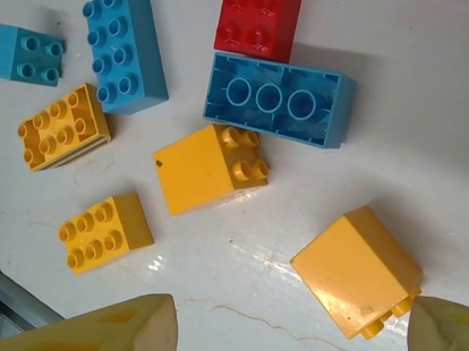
If a person looks straight into the lens, is the orange lego near 355,266 on their right side relative to the light blue lego near 28,57?
1) yes
2) no
-> 2) no
When the orange lego near 355,266 is pulled away from the light blue lego near 28,57, which side of the orange lego near 355,266 goes first, right or left?
1) left
2) right
-> 2) right
If a grayscale depth render shows close things white and distant things black, which would be whiter, the light blue lego near 28,57 or the orange lego near 355,266?
1) the orange lego
2) the light blue lego
-> 1) the orange lego
